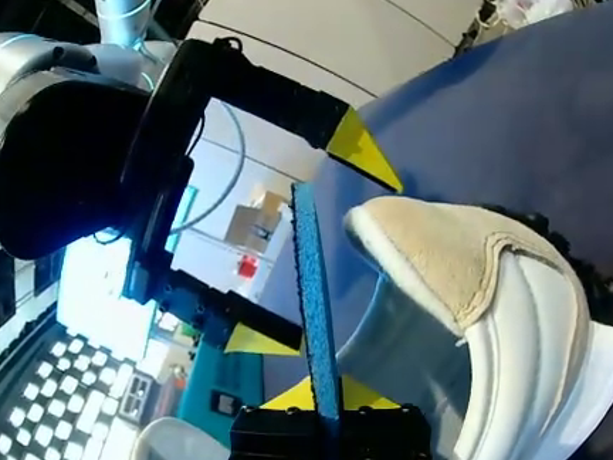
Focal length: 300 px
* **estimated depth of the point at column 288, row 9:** 171.1 cm
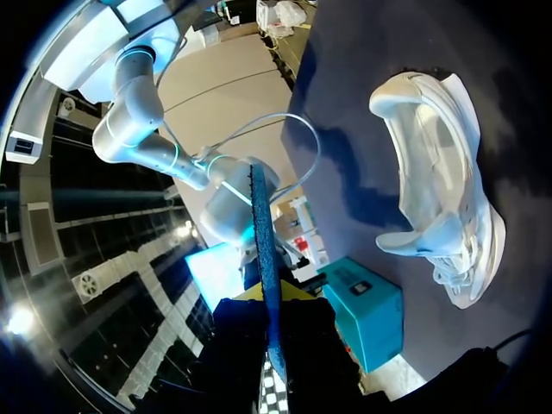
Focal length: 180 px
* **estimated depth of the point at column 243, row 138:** 204.5 cm
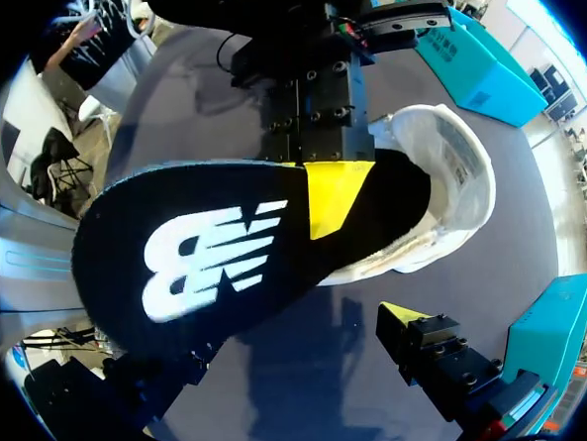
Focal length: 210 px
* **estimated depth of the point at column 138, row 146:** 25.0 cm
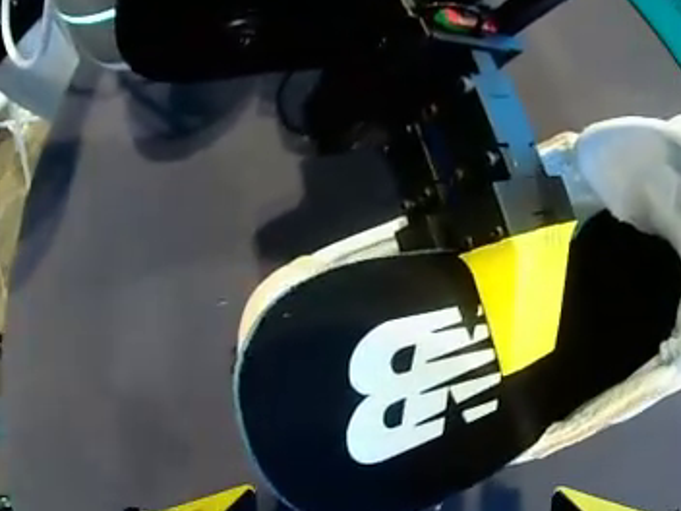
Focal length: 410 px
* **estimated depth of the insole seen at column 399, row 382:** 8.5 cm
